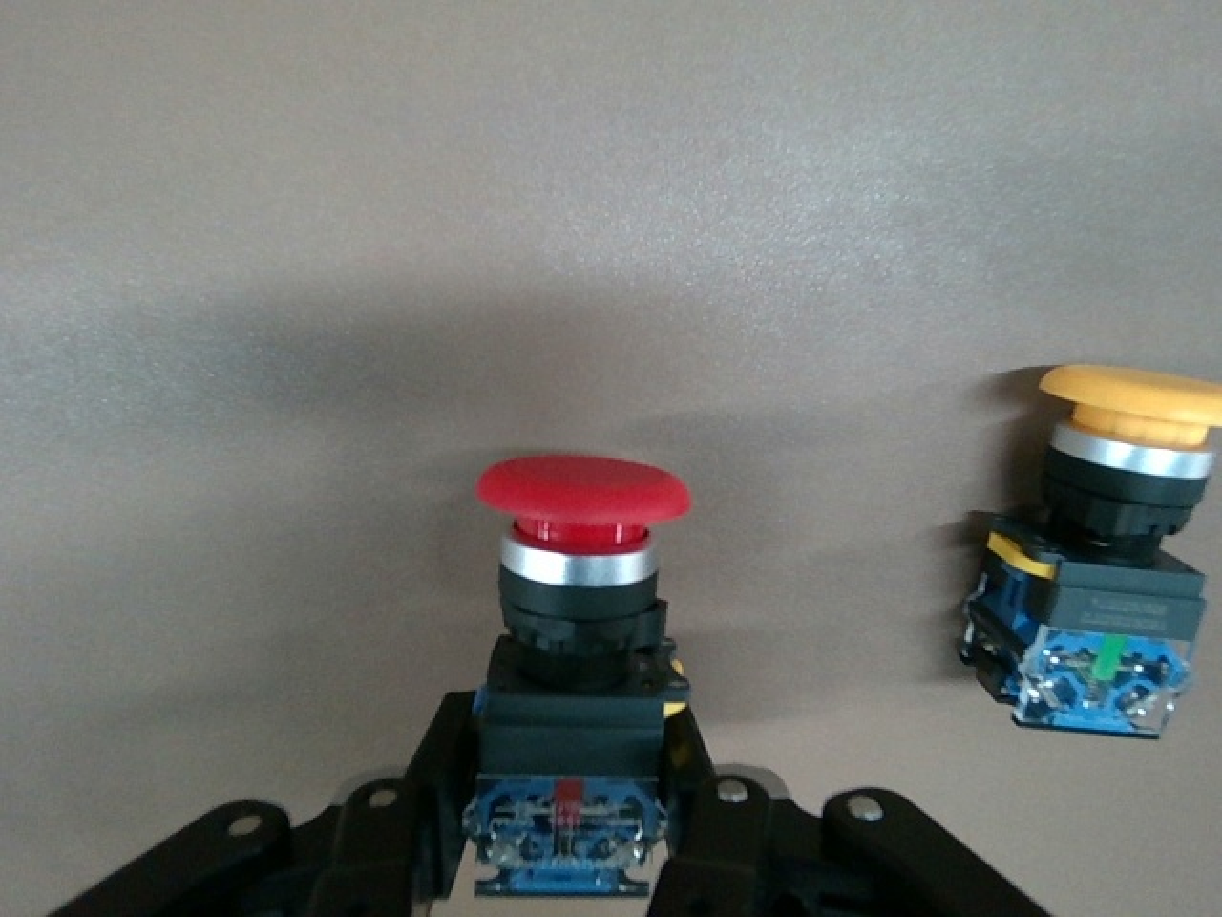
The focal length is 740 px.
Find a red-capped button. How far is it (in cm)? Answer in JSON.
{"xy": [583, 505], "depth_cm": 12.5}
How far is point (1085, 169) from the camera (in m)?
0.158
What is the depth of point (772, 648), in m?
0.182
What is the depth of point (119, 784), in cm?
18.8
